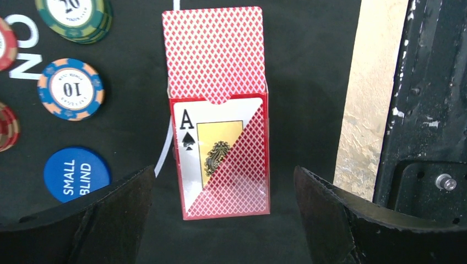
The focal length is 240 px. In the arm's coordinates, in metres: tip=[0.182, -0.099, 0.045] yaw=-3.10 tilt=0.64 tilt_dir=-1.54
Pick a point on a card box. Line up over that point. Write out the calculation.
Card box: at (221, 159)
Going straight down, the gripper lands at: (225, 163)
Offset right in the picture ≈ -0.003 m
Offset up in the picture ≈ 0.003 m
Picture right, in the arm's axes = (cos(yaw), sin(yaw)) = (cos(-3.10), sin(-3.10)) = (-0.999, -0.042)
Picture up, in the arm's axes = (-sin(yaw), cos(yaw)) = (0.042, -0.999)
Move = offset right × picture right + offset up × picture up = -0.003 × (-0.999, -0.042) + 0.003 × (0.042, -0.999) = (0.003, -0.003) m
Target = tip + move = (0.182, -0.099) + (0.003, -0.003) = (0.185, -0.102) m
Distance to move = √(0.003² + (-0.003)²) = 0.004 m
Lined up to begin with (within 0.02 m)? 0.004 < 0.02, so yes
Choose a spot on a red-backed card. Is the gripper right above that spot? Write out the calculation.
Red-backed card: at (212, 51)
Going straight down, the gripper lands at: (225, 163)
Offset right in the picture ≈ -0.009 m
Offset up in the picture ≈ 0.074 m
Picture right, in the arm's axes = (cos(yaw), sin(yaw)) = (cos(-3.10), sin(-3.10)) = (-0.999, -0.042)
Picture up, in the arm's axes = (-sin(yaw), cos(yaw)) = (0.042, -0.999)
Move = offset right × picture right + offset up × picture up = -0.009 × (-0.999, -0.042) + 0.074 × (0.042, -0.999) = (0.012, -0.074) m
Target = tip + move = (0.182, -0.099) + (0.012, -0.074) = (0.194, -0.173) m
Distance to move = √(0.012² + (-0.074)²) = 0.075 m
Lined up (within 0.02 m)? 0.075 ≥ 0.02, so no
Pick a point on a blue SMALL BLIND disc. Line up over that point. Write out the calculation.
Blue SMALL BLIND disc: at (75, 173)
Going straight down, the gripper lands at: (225, 163)
Offset right in the picture ≈ -0.115 m
Offset up in the picture ≈ -0.013 m
Picture right, in the arm's axes = (cos(yaw), sin(yaw)) = (cos(-3.10), sin(-3.10)) = (-0.999, -0.042)
Picture up, in the arm's axes = (-sin(yaw), cos(yaw)) = (0.042, -0.999)
Move = offset right × picture right + offset up × picture up = -0.115 × (-0.999, -0.042) + (-0.013) × (0.042, -0.999) = (0.114, 0.018) m
Target = tip + move = (0.182, -0.099) + (0.114, 0.018) = (0.296, -0.081) m
Distance to move = √(0.114² + 0.018²) = 0.115 m
Lined up to begin with (within 0.02 m)? 0.115 ≥ 0.02, so no
